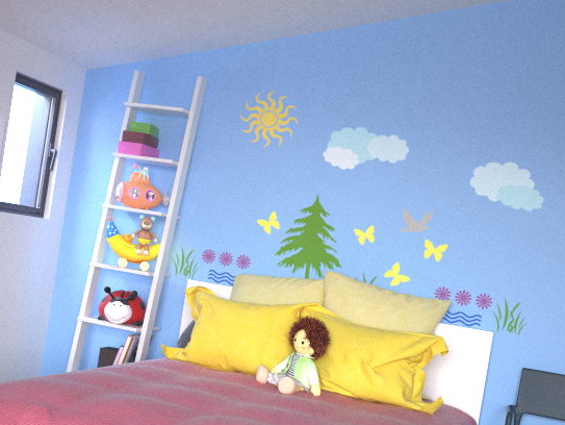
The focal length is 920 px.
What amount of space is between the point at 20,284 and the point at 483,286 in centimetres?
234

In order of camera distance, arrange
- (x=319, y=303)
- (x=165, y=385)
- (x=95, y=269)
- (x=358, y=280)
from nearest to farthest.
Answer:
(x=165, y=385) < (x=319, y=303) < (x=358, y=280) < (x=95, y=269)

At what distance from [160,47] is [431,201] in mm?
1589

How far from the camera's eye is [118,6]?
13.6 feet

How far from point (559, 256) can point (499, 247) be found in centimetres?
27

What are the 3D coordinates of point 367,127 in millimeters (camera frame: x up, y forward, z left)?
(415, 4614, -418)

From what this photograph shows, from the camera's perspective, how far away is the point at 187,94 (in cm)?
491

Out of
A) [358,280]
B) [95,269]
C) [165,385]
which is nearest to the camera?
[165,385]

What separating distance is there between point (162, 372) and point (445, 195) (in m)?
1.67

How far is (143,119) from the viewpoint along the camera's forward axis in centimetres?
497

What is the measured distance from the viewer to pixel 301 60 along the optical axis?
474 centimetres

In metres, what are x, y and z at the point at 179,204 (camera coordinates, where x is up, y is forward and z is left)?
(0.04, 4.74, 0.53)

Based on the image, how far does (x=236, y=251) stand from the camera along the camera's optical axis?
476 cm

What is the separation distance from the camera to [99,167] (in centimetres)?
502

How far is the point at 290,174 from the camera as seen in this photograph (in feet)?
15.4

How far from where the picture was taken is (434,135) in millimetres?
4517

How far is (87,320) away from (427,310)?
5.52ft

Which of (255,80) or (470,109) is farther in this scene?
(255,80)

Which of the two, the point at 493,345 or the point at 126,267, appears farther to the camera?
the point at 126,267

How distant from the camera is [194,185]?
4.85 m

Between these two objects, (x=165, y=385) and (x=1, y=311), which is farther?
(x=1, y=311)

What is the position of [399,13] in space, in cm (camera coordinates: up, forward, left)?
(95, 453, -56)

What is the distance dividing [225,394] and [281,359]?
0.59m
